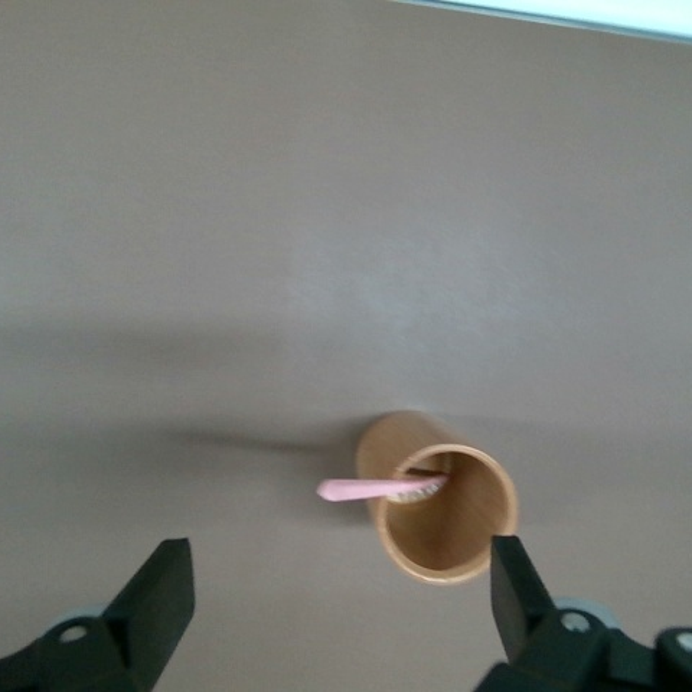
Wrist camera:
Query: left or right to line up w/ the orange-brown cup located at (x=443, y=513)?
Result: right
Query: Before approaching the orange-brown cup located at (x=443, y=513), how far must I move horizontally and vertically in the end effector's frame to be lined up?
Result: 58 millimeters right and 81 millimeters down
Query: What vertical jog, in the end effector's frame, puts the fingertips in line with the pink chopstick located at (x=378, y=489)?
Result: 25 millimeters down
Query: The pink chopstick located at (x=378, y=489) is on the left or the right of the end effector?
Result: right
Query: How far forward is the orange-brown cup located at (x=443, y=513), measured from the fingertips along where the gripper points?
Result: 216 millimeters
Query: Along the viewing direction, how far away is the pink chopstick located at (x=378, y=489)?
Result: 282 millimeters
